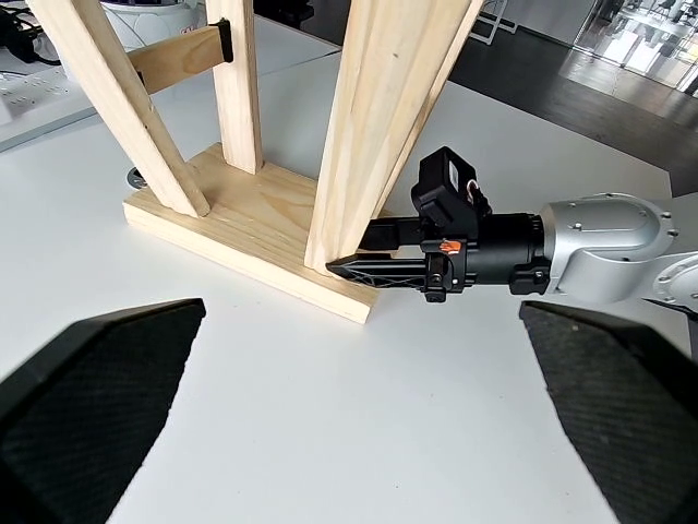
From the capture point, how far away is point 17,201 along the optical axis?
30.2 cm

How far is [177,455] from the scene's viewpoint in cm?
19.9

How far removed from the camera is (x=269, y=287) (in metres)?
0.290

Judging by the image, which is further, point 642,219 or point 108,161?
point 108,161

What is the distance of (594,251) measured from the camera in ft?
0.630

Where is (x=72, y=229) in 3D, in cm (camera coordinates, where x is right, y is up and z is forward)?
(-25.2, 5.1, 29.3)

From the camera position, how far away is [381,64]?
14.7 cm

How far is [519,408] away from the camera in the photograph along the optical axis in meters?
0.259

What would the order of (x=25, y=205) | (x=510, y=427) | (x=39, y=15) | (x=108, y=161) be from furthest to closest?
(x=108, y=161) > (x=25, y=205) > (x=510, y=427) > (x=39, y=15)

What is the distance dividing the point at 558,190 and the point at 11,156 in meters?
0.676

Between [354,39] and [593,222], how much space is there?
6.45 inches

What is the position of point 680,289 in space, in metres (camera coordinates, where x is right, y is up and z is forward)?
(0.190, -0.002, 0.193)

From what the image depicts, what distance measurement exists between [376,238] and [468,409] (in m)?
0.150

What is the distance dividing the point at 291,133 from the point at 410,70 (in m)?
0.360

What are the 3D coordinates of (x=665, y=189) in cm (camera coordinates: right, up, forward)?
(51.9, 16.4, 55.2)

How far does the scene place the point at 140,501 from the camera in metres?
0.182

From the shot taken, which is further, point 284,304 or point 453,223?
point 284,304

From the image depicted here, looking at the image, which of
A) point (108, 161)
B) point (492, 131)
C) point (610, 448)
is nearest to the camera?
point (610, 448)

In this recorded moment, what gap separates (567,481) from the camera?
0.230 metres

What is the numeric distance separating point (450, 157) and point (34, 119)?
45.7 centimetres

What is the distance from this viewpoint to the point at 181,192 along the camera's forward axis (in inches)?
10.56

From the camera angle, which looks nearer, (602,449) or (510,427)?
(602,449)

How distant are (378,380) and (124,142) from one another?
0.833 ft
